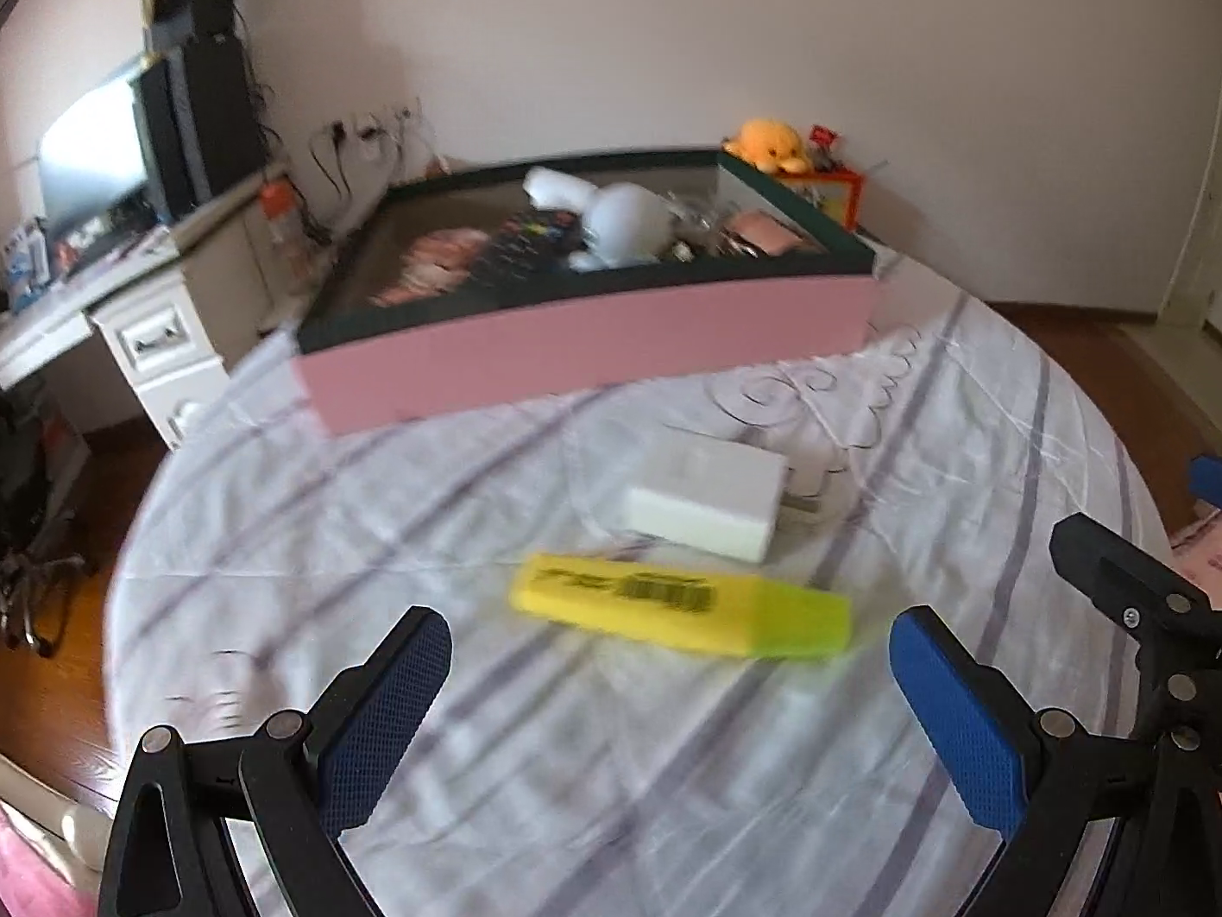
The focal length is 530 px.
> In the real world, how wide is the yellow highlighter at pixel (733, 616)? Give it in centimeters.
2.4 cm
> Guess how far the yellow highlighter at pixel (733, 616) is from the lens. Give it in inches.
5.8 in
